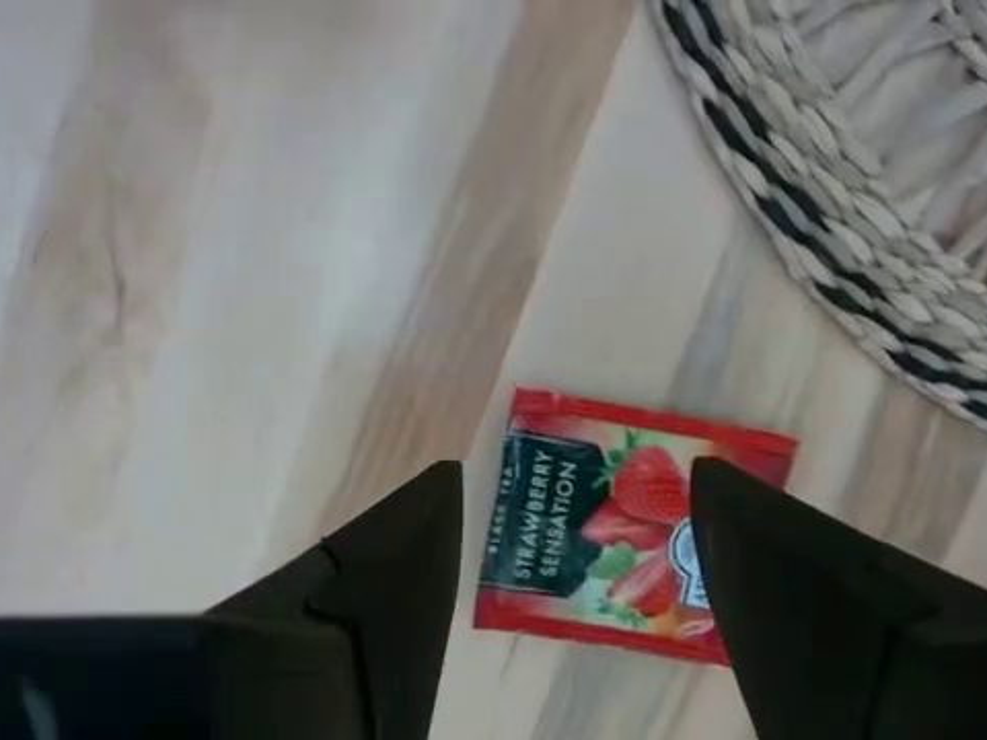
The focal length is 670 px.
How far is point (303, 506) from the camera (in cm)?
17.8
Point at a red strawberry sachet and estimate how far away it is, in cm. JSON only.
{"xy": [591, 578], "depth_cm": 17.6}
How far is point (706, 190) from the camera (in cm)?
17.1
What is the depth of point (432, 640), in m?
0.09
